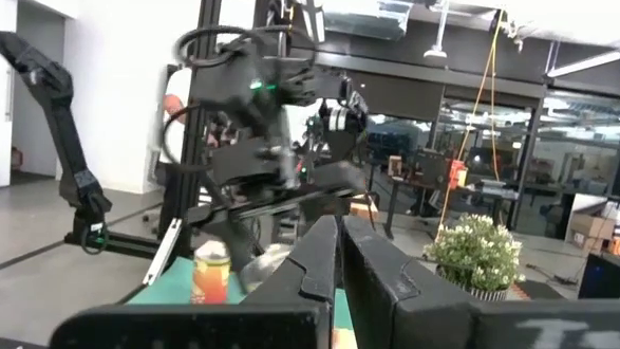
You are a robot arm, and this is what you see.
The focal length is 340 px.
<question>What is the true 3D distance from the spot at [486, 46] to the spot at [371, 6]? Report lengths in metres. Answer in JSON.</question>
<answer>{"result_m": 1.586}</answer>
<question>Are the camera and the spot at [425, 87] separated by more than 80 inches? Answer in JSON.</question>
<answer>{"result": true}</answer>
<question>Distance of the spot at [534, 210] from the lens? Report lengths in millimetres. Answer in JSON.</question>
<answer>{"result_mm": 4533}</answer>
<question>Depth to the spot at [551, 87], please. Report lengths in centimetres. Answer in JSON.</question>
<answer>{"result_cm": 420.1}</answer>
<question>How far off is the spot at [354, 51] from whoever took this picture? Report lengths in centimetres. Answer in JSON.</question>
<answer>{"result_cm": 425.8}</answer>
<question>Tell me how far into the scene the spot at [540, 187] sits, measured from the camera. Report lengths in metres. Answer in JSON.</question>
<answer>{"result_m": 4.407}</answer>
